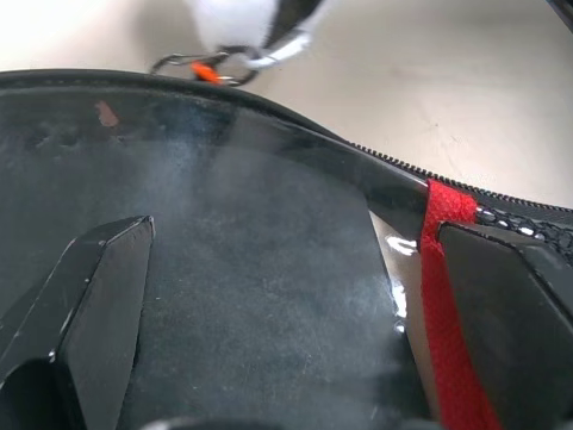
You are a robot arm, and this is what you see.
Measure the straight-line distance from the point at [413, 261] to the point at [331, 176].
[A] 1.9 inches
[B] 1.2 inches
B
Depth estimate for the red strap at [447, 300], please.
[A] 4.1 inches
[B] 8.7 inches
A
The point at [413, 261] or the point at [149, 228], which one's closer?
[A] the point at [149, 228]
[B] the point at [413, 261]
A
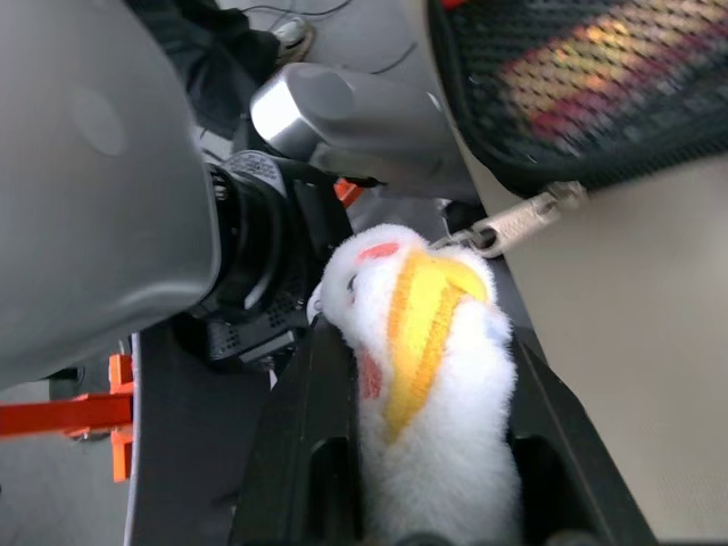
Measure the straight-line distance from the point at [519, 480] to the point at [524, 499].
0.1 inches
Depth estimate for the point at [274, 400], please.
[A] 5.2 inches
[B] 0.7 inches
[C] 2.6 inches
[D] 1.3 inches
C
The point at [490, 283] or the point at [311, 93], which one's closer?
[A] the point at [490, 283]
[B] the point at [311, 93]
A
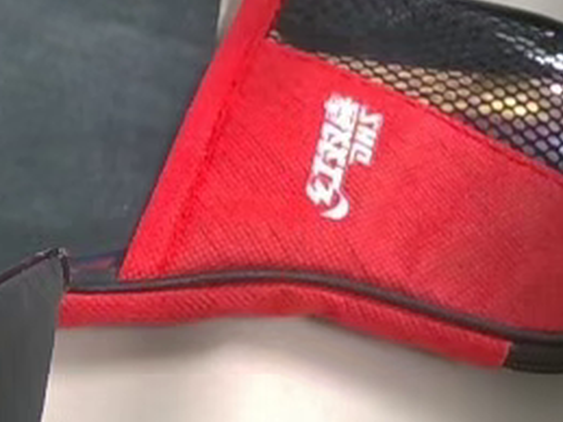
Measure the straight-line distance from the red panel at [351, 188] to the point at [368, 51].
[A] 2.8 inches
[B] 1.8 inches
B
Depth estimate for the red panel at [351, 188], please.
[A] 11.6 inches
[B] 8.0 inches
B
